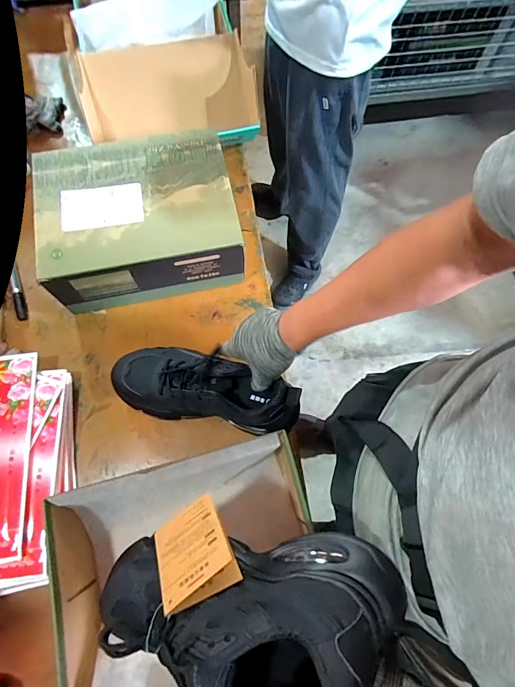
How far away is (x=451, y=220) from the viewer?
0.351 meters

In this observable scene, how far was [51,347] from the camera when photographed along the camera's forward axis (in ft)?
2.184

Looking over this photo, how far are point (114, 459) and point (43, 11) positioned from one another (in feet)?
3.868

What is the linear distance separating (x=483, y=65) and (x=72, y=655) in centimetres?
215.0

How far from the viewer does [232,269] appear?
0.675 metres

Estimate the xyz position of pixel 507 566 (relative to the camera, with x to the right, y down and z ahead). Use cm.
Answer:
(15.9, 14.2, 24.2)

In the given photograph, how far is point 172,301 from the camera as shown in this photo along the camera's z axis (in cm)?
70.6

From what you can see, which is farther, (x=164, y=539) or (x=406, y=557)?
(x=164, y=539)

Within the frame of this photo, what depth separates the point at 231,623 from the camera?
0.289 m

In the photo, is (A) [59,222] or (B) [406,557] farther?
(A) [59,222]

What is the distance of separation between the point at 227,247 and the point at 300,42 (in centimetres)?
53.8

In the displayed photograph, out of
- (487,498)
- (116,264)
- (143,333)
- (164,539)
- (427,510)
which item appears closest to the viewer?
(487,498)

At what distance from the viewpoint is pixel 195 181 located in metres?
0.642

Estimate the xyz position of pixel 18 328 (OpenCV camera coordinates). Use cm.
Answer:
(-43.1, -2.8, 68.0)

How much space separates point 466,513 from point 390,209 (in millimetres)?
1712

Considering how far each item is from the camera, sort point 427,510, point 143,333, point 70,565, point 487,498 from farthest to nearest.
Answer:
point 143,333, point 70,565, point 427,510, point 487,498

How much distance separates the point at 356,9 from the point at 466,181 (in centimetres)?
128.4

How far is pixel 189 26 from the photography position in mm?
823

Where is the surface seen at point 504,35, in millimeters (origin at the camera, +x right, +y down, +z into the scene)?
(914, -1144, 1395)

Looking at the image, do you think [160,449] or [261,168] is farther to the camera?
[261,168]

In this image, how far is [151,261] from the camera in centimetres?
59.7

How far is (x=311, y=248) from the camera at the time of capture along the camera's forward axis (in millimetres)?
1350

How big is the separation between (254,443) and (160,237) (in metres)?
0.356
